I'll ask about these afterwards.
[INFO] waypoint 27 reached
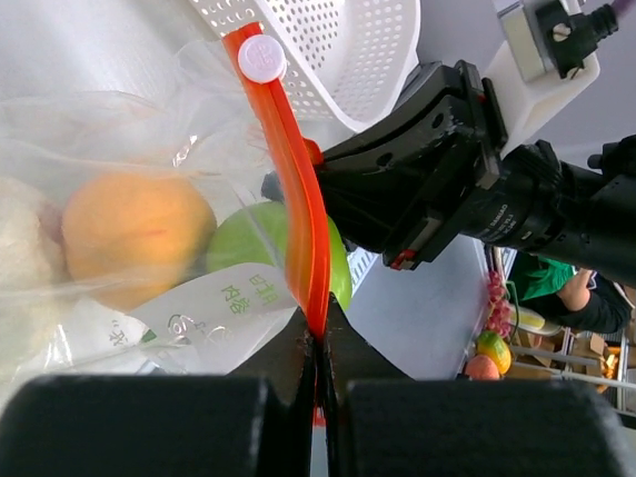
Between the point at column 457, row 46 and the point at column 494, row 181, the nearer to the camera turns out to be the point at column 494, row 181.
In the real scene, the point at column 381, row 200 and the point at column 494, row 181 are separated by 0.062 m, point to point.
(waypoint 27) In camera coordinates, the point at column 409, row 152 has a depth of 0.214 m.
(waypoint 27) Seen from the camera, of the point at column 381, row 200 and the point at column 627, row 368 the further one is the point at column 627, row 368.
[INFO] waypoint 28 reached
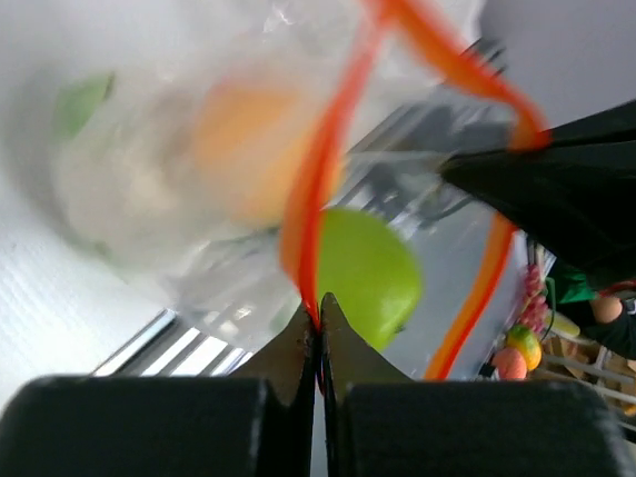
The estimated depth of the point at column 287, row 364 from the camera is 0.086 m.
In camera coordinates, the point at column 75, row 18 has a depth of 0.268 m.
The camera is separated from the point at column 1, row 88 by 0.246 m.
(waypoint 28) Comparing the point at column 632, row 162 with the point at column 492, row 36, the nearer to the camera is the point at column 632, row 162.
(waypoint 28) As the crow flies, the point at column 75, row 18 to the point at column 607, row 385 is 4.856 m.
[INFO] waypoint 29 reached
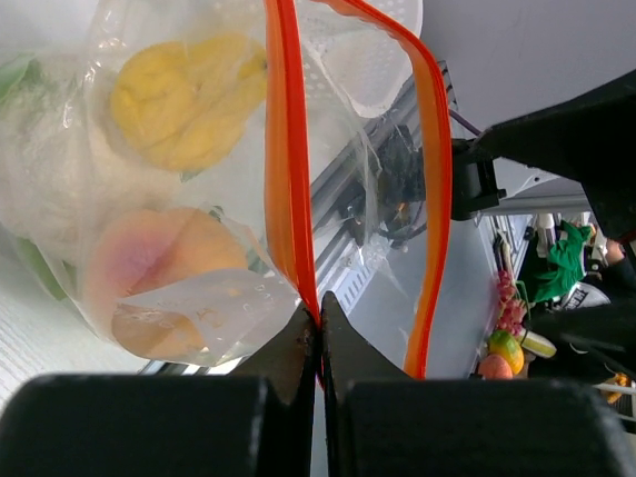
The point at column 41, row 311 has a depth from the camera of 0.268 m.
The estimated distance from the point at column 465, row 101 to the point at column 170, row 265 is 0.654 m.
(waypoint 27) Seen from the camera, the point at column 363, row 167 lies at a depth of 0.231 m.
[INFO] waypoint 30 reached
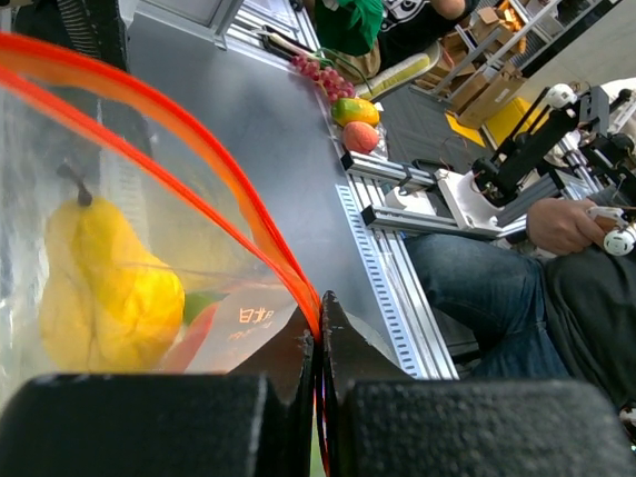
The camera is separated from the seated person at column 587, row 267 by 0.908 m.
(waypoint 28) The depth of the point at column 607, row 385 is 3.935 m.
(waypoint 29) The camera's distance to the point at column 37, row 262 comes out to 0.265 m.
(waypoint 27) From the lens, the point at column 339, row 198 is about 0.245 m away.
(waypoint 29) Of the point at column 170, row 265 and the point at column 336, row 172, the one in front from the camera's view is the point at column 170, row 265.
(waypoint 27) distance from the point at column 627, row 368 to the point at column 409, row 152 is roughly 4.970 m
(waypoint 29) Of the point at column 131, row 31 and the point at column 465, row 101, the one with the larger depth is the point at column 465, row 101.
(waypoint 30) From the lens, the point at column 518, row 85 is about 4.188 m away.
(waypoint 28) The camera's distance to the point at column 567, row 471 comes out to 0.030 m.
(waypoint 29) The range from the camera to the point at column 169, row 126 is 0.303 m.
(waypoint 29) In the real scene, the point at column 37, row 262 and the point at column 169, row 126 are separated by 0.122 m, point to point.
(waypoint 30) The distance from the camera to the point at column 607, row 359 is 0.867 m.
